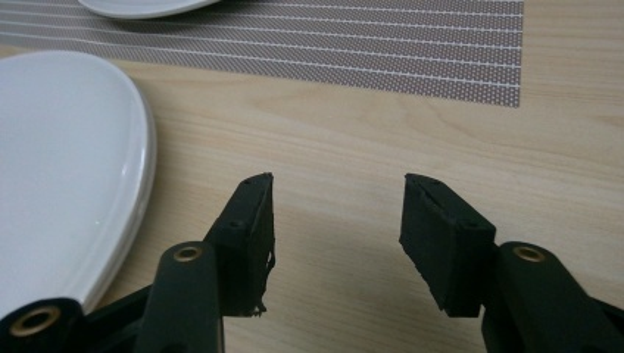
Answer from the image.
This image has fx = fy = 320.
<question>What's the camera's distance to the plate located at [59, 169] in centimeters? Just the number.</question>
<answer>16.8</answer>
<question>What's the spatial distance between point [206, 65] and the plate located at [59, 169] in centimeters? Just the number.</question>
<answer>9.8</answer>
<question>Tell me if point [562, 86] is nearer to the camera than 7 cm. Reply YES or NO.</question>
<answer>NO</answer>
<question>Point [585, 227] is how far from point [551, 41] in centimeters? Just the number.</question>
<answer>9.7</answer>
